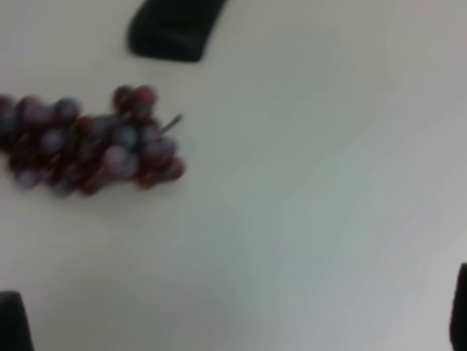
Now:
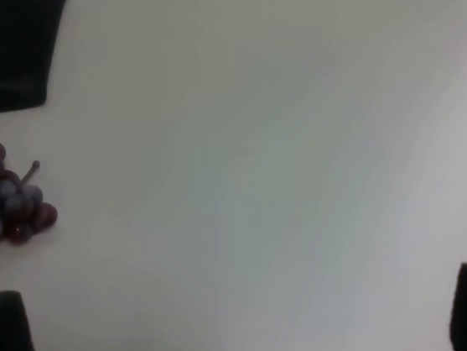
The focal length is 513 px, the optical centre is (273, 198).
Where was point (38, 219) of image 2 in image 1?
[168, 169]
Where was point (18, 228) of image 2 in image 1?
[149, 174]
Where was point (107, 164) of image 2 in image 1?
[242, 133]
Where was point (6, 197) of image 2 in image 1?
[146, 143]
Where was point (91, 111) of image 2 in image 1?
[240, 78]
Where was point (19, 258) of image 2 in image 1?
[143, 200]
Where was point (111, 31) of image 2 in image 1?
[279, 4]
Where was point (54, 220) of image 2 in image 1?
[182, 174]
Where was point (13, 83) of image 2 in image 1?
[178, 35]
